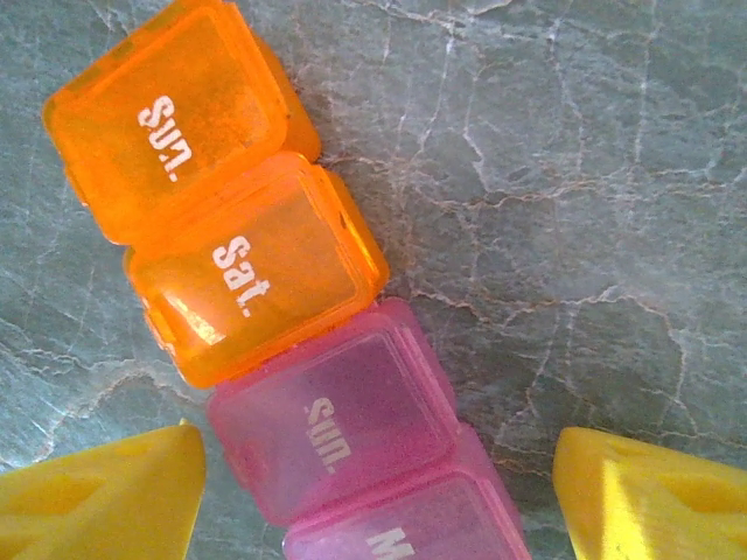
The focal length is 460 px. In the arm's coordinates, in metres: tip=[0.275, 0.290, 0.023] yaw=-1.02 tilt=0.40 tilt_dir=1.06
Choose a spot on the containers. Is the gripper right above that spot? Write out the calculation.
Containers: at (305, 350)
Going straight down, the gripper lands at: (380, 447)
Gap right in the image ~ -0.009 m
Gap up in the image ~ 0.024 m
Image right, in the arm's axes = (cos(yaw), sin(yaw)) = (cos(-1.02), sin(-1.02)) = (0.523, -0.852)
Image up, in the arm's axes = (-sin(yaw), cos(yaw)) = (0.852, 0.523)
Move = gap right * image right + gap up * image up = -0.009 * (0.523, -0.852) + 0.024 * (0.852, 0.523) = (0.016, 0.020) m
Goal = tip + move = (0.275, 0.290) + (0.016, 0.020) = (0.291, 0.310) m
Length of the move = sqrt(0.016**2 + 0.020**2) = 0.026 m
Lined up (within 0.02 m)? 0.026 >= 0.02, so no
